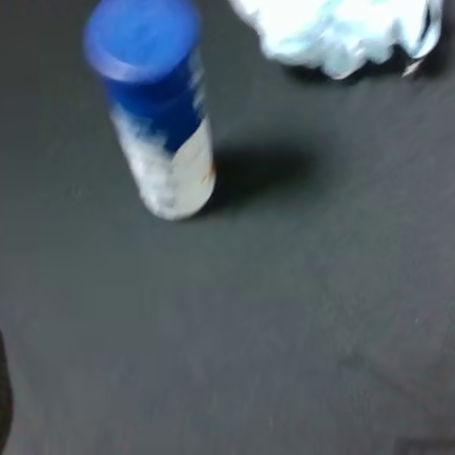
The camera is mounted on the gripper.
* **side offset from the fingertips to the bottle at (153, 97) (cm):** left 4.5
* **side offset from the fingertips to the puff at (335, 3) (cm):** right 5.6
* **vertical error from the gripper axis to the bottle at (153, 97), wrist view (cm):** up 0.7
